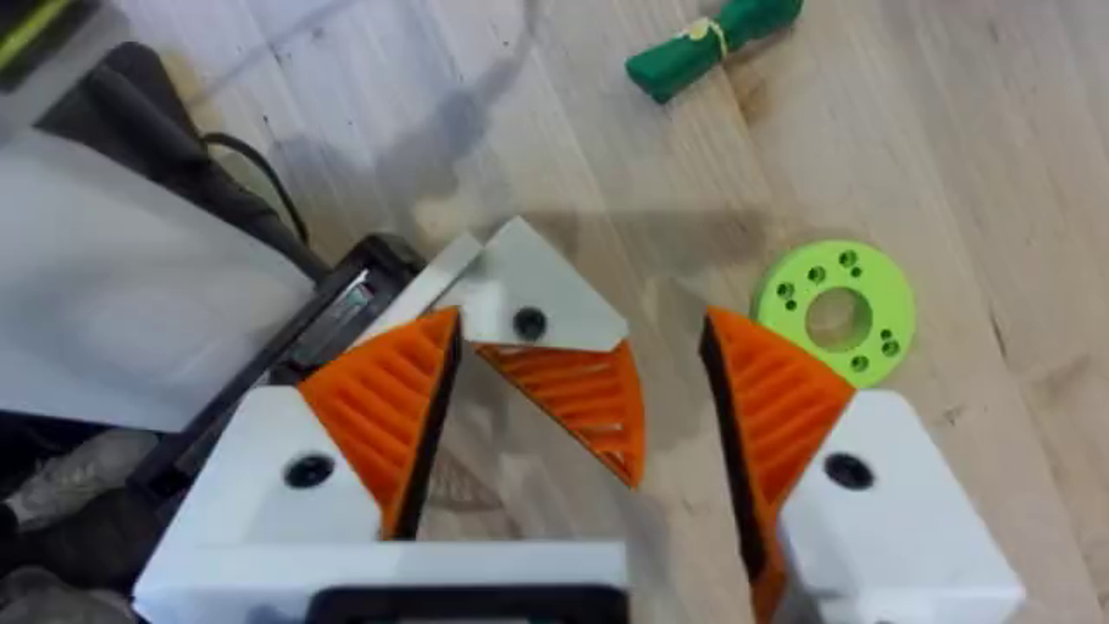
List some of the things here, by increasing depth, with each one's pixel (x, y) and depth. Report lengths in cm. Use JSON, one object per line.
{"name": "green cloth bundle", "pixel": [662, 70], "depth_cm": 34.9}
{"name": "lime green ring", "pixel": [884, 335], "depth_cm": 36.8}

